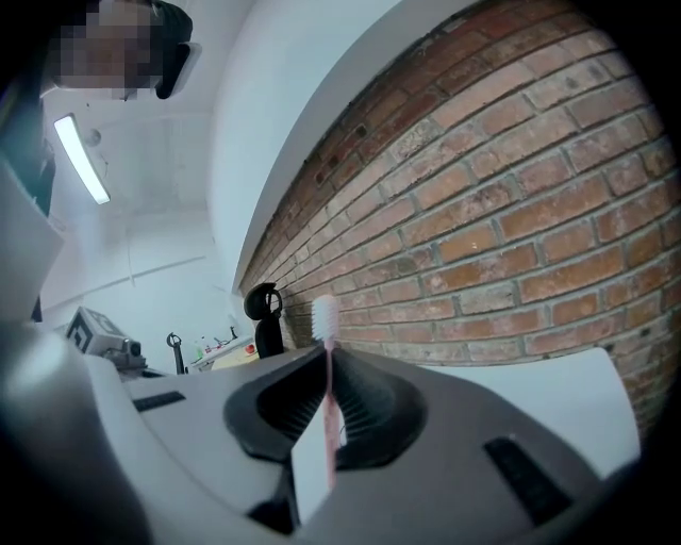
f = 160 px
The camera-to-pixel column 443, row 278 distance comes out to 297 mm.
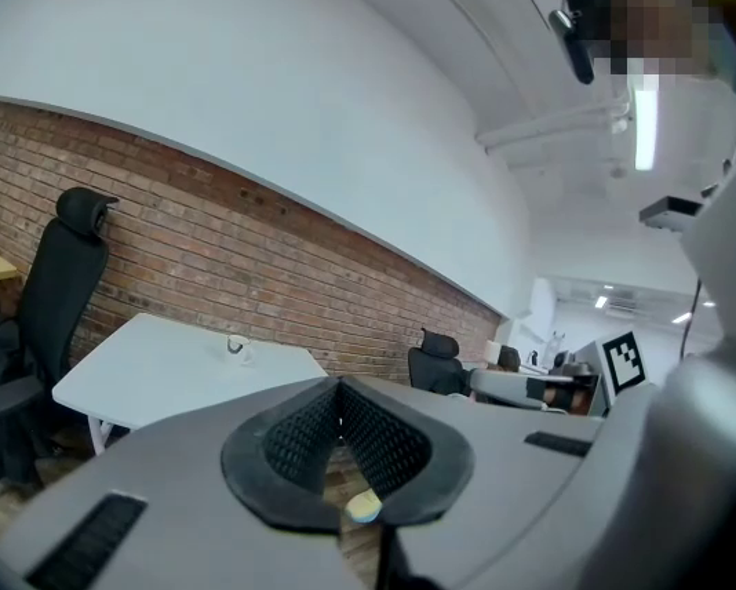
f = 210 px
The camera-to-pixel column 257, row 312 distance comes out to 869 mm.
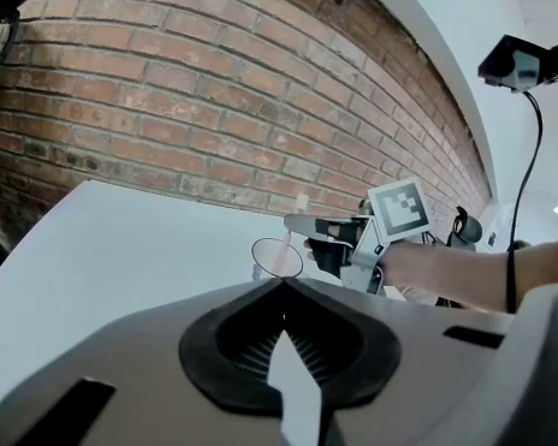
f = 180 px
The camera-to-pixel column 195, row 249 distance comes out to 332 mm.
